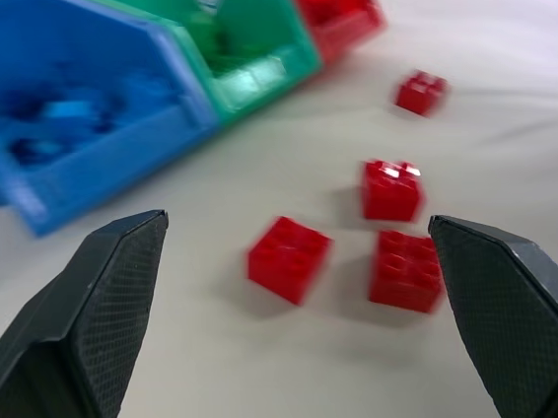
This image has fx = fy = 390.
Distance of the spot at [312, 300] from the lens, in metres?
0.181 m, roughly.
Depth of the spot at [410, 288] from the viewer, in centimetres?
Somewhere near 17.2 cm.
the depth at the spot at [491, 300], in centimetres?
The camera is 7.6 cm from the spot at [491, 300].
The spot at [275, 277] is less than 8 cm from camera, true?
No.
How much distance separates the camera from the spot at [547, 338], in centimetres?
The depth is 6.3 cm.
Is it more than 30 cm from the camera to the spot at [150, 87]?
No.
